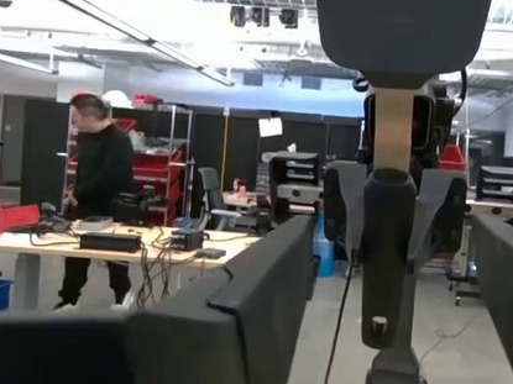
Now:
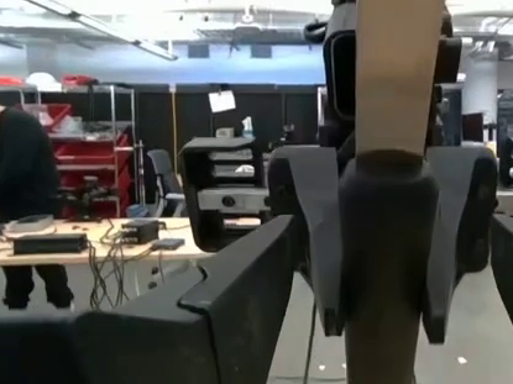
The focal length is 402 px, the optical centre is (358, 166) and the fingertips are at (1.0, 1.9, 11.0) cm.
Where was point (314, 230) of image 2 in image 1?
[349, 212]
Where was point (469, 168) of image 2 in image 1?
[447, 183]
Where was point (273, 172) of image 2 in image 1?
[327, 176]
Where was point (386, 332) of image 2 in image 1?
[386, 268]
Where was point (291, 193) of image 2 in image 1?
[336, 189]
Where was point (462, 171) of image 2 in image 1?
[443, 184]
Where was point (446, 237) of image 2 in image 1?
[426, 221]
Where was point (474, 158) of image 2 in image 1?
[451, 177]
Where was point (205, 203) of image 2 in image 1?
[281, 193]
